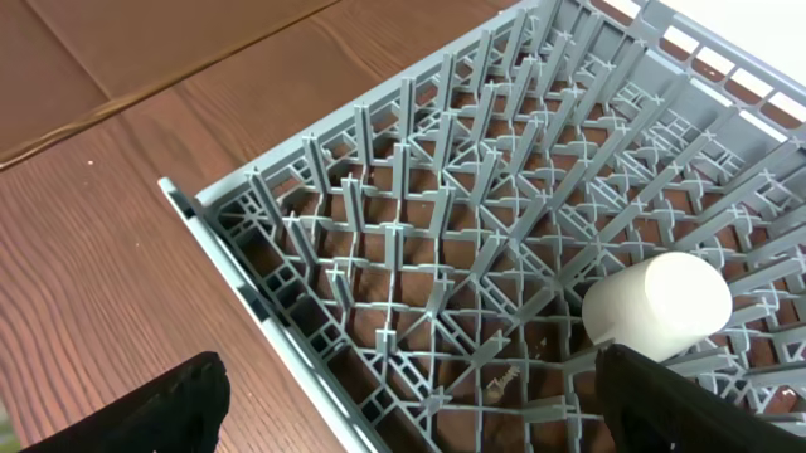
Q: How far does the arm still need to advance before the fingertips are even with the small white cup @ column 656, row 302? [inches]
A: 5.8 in
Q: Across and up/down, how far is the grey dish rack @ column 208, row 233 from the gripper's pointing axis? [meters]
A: 0.136 m to the left, 0.055 m down
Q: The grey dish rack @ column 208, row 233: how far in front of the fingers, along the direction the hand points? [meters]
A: 0.180 m
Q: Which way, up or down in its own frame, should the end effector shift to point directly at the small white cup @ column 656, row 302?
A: down
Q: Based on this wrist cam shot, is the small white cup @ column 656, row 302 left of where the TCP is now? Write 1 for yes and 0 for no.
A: 0
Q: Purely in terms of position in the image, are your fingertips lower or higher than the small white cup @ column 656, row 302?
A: lower
